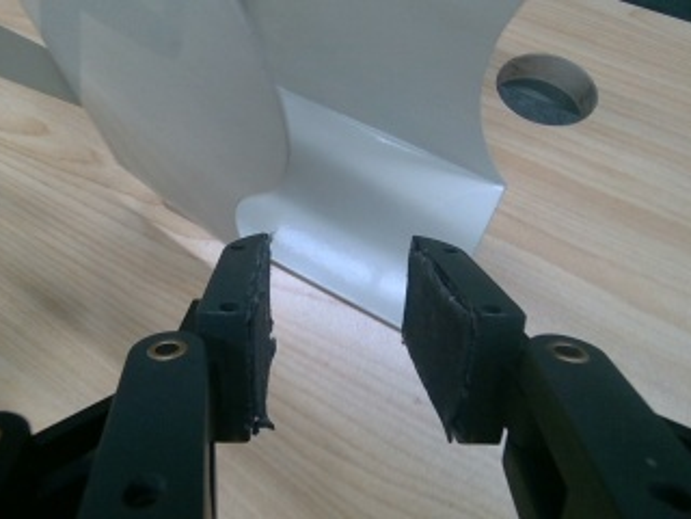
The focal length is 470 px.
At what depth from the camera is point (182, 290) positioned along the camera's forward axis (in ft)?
0.628

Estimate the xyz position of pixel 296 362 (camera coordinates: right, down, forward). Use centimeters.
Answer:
(-1.9, 4.0, 18.2)

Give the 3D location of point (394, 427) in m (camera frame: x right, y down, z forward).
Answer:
(0.017, 0.061, 0.174)

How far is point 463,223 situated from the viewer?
212 mm

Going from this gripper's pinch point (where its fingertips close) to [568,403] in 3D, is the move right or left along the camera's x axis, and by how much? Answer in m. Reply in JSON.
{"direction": "right", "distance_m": 0.030}

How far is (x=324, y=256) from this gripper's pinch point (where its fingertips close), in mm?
89

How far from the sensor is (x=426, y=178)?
0.217 metres

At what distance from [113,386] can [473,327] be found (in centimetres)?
15.1

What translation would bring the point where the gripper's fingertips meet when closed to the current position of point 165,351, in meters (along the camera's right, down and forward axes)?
(-0.025, 0.007, -0.044)

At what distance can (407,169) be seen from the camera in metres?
0.217

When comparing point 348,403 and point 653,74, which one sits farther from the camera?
point 653,74

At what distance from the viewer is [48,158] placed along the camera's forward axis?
8.51 inches

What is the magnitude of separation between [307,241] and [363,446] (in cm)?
8.6

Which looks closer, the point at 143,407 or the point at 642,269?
the point at 143,407

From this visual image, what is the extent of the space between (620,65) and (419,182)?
13.5 centimetres

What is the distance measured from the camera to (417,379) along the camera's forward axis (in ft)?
0.596

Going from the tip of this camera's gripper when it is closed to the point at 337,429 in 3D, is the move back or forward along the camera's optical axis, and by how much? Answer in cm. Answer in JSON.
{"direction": "forward", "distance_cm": 6.0}

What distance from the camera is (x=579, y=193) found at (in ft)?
0.731

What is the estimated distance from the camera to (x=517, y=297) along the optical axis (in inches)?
7.83

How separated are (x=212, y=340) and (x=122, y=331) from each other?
0.130 meters

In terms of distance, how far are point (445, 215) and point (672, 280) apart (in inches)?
3.74

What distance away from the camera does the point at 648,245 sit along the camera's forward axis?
0.698 feet

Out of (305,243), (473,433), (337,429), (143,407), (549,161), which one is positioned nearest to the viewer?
(143,407)

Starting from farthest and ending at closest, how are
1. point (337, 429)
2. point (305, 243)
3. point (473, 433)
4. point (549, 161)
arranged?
point (549, 161) → point (305, 243) → point (337, 429) → point (473, 433)

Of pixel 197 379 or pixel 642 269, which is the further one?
pixel 642 269

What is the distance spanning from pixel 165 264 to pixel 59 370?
58 mm

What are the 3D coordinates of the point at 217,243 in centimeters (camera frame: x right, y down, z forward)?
(-5.6, -0.7, 20.2)
